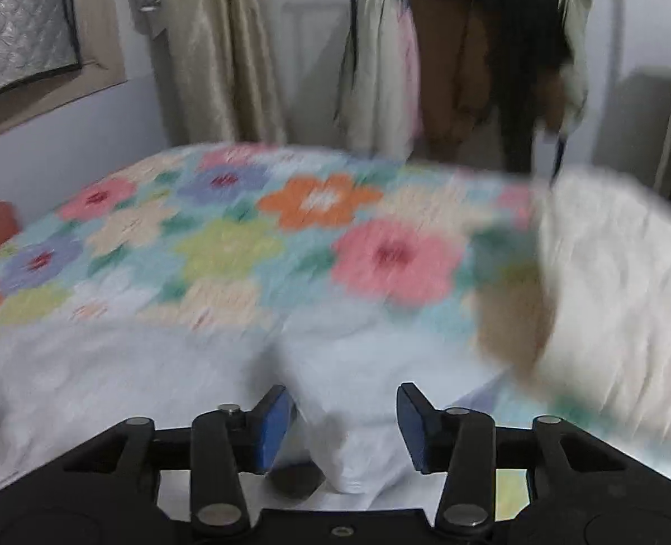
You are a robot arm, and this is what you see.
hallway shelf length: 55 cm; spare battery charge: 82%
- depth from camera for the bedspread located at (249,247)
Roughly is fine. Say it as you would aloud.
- fifty-two centimetres
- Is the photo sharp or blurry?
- Much of the photo is blurry, while the gripper in front looks fairly sharp.
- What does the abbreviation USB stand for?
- Universal Serial Bus
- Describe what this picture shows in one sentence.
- A black gripper with blue pads on its fingers is held over rumpled white cloth on a bed with a colorful floral cover, with clothes hanging in the background.
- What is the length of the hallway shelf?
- The hallway shelf is 55 cm long.
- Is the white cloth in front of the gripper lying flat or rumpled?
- The white cloth is rumpled.
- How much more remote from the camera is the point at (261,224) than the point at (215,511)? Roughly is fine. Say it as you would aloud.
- fifty-one centimetres
